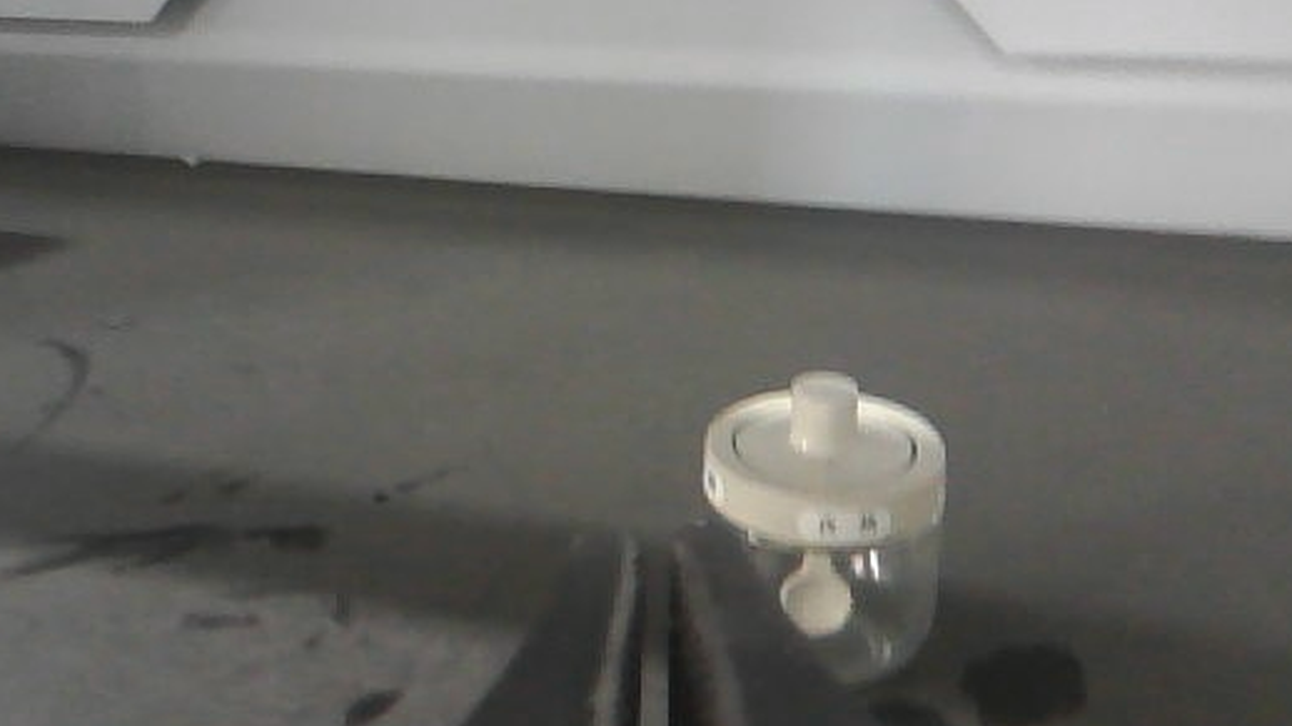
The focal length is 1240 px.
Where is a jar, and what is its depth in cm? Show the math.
Position in the image: (824, 472)
Endpoints: (774, 392), (929, 628)
Span in pixels = sqrt((929 - 774)^2 + (628 - 392)^2) = 282 px
Real span: about 9.8 cm
Depth = focal length * real span / span in pixels = 1240 * 9.8 / 282 = 43.1 cm
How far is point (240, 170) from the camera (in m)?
1.135
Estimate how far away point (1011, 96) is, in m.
0.929
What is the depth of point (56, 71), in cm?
119.6
